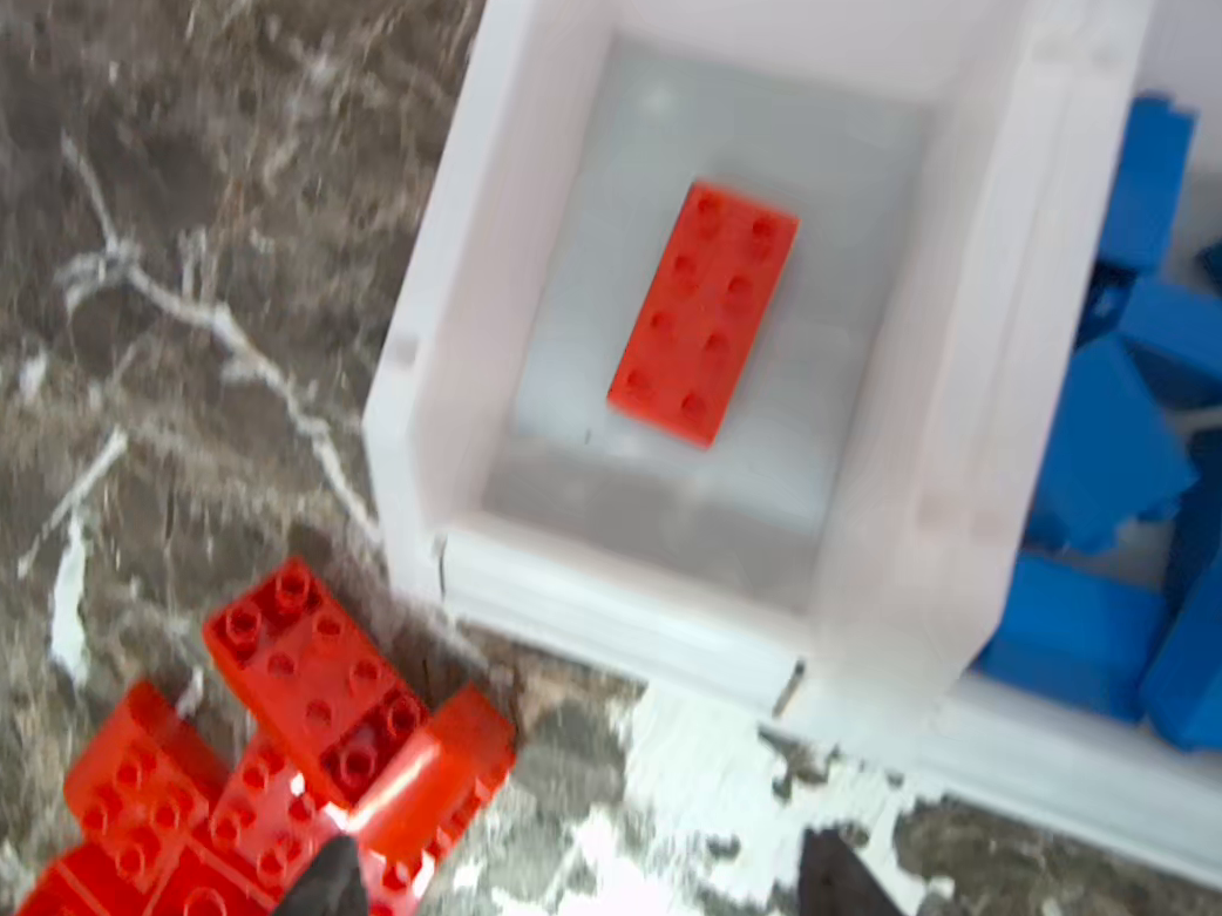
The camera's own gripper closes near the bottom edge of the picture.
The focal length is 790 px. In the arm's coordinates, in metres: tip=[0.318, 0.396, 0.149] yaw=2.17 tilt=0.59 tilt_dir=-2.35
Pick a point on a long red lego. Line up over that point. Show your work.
Long red lego: at (728, 246)
Going straight down, the gripper lands at: (633, 691)
Error right in the image ≈ 0.027 m
Error up in the image ≈ 0.110 m
Image right, in the arm's axes = (cos(yaw), sin(yaw)) = (cos(2.17), sin(2.17)) = (-0.564, 0.826)
Image up, in the arm's axes = (-sin(yaw), cos(yaw)) = (-0.826, -0.564)
Move = error right * image right + error up * image up = 0.027 * (-0.564, 0.826) + 0.110 * (-0.826, -0.564) = (-0.106, -0.040) m
Target = tip + move = (0.318, 0.396) + (-0.106, -0.040) = (0.212, 0.356) m
Length of the move = sqrt((-0.106)^2 + (-0.040)^2) = 0.113 m
Lined up before the move (within 0.02 m)? 0.113 >= 0.02, so no
